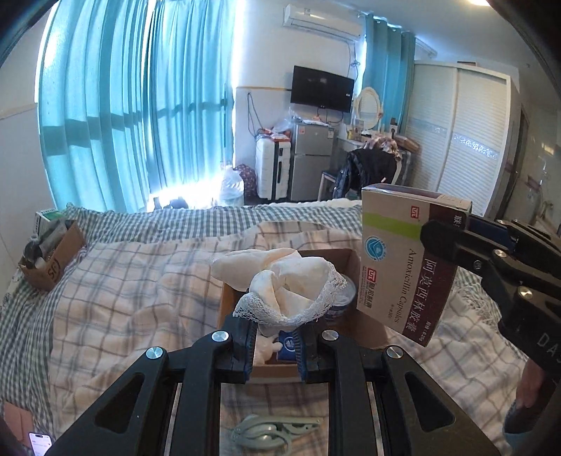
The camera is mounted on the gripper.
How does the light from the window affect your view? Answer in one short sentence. The daylight is so bright that it's blown out along the bottom of the curtains.
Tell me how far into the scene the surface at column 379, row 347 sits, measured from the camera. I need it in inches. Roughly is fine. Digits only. 9
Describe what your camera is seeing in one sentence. In a bedroom with blue curtains, black gripper arms reach over a bed where an open cardboard box has a cream cloth in it, while another black gripper on the right holds up a maroon and beige box.
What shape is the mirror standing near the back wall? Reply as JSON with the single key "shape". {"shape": "oval"}
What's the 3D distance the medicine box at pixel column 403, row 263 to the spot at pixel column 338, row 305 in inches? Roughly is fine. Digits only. 8
